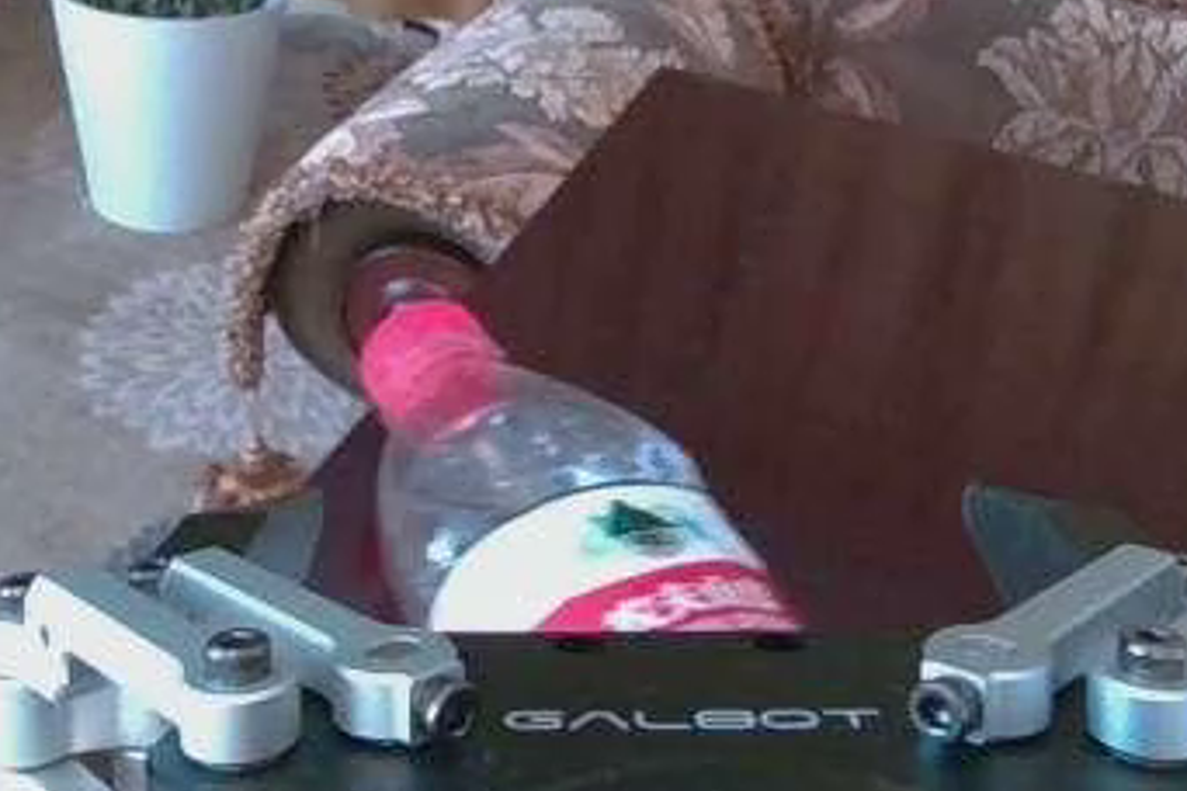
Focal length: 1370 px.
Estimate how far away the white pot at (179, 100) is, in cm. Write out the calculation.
Real span: about 26.8 cm
Edge pixels: (72, 95), (266, 105)
Apparent span = sqrt((266 - 72)^2 + (105 - 95)^2) = 194 px
Depth = focal length * real span / apparent span = 1370 * 26.8 / 194 = 189.3 cm
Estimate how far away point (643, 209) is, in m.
0.509
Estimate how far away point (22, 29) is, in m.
2.538
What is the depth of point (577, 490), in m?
0.274
